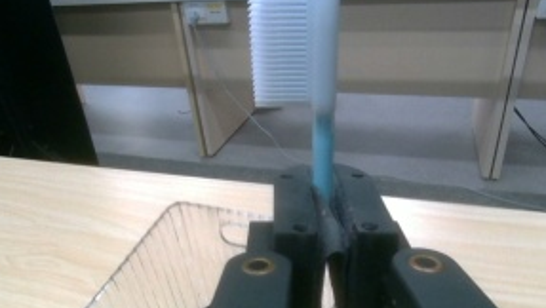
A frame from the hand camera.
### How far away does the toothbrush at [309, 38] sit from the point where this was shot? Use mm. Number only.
87

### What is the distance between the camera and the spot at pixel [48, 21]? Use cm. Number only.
120.7

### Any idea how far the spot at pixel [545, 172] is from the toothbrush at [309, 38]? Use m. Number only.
1.837

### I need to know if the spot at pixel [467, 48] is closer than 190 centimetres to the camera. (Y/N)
Y

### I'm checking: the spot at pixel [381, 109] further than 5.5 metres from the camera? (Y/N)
N

